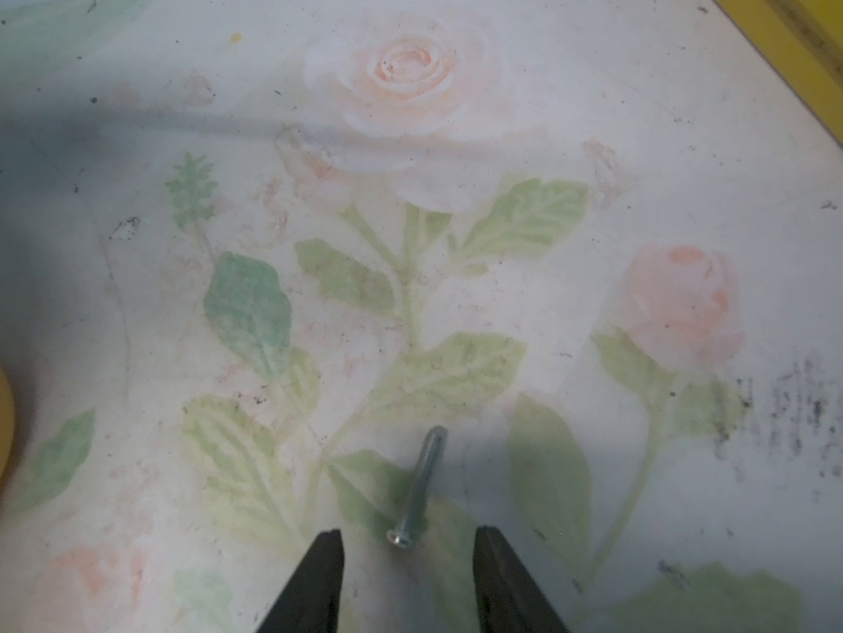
- Along the gripper's pointing direction, would the yellow book at (820,52) lie beyond a 6 cm advance?
- Yep.
- Is the yellow book at (820,52) left or right of the gripper, and by how much? Tell me briefly.
- It comes to 17.0 cm to the right.
- How far must you still advance to be level with the screw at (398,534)? Tell me briefly.
- Approximately 1.5 cm.
- Tell me whether the yellow book at (820,52) is above or below the gripper axis in the wrist view, and how far. Tell me briefly.
- Looks like 11.9 cm up.
